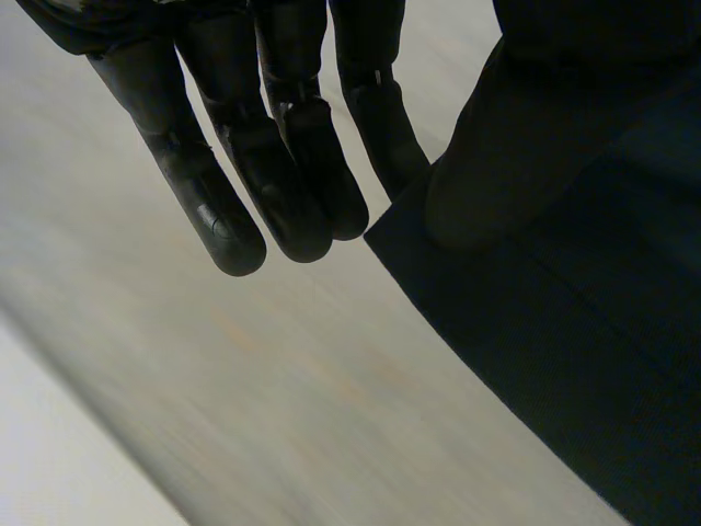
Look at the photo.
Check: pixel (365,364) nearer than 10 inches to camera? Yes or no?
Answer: no
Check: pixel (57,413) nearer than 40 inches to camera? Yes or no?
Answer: yes
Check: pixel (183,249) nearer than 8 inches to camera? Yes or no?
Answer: no
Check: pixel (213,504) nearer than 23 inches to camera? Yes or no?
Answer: yes
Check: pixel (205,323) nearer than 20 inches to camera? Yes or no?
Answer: yes
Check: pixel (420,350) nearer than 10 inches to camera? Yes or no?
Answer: no
